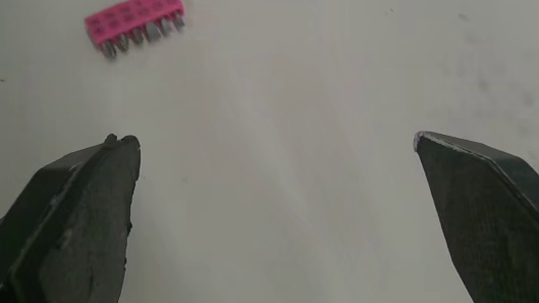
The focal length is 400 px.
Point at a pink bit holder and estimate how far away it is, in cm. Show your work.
Location: (144, 17)
Opposite edges: (92, 41), (181, 3)
Span in pixels = √((181 − 92)² + (41 − 3)²) = 97 px
True span ≈ 4.8 cm
Distance from the camera = focal length × true span / span in pixels = 400 × 4.8 / 97 = 19.8 cm
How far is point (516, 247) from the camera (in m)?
0.063
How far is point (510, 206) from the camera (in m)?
0.064
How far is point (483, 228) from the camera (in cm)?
7.2
